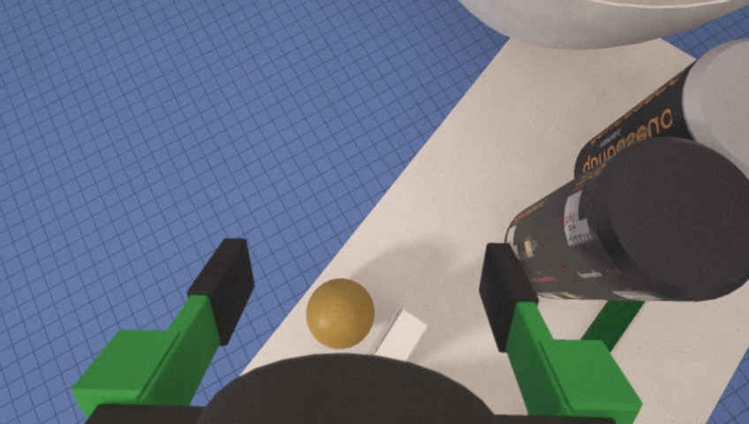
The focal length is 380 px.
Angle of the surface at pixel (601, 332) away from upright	90°
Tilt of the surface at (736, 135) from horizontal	0°
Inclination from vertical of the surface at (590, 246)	0°
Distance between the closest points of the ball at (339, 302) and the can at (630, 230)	9.4 cm
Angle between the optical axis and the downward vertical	13°
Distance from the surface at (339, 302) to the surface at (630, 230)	14.6 cm
